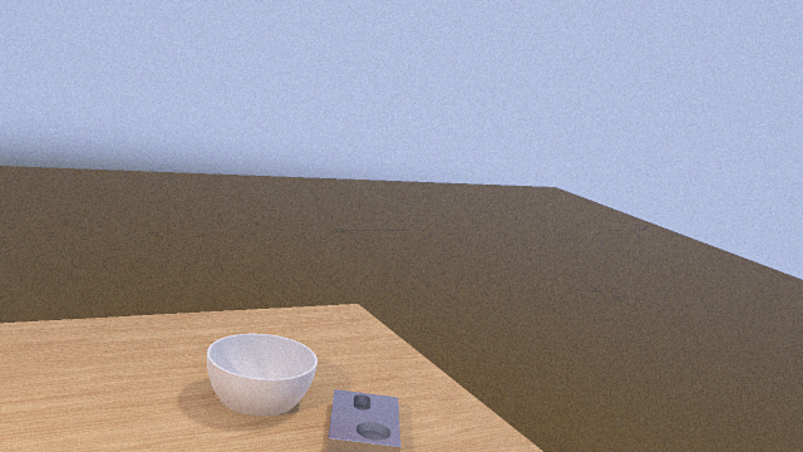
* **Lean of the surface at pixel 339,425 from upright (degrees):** 90°
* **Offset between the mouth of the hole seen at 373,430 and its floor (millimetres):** 14 mm
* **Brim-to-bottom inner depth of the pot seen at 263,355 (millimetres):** 62 mm
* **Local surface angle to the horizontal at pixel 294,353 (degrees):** 81°
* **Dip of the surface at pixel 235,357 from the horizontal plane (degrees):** 72°
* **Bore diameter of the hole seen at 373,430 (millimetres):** 48 mm
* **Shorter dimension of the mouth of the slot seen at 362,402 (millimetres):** 25 mm
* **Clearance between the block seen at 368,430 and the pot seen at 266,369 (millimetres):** 37 mm
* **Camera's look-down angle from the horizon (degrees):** 14°
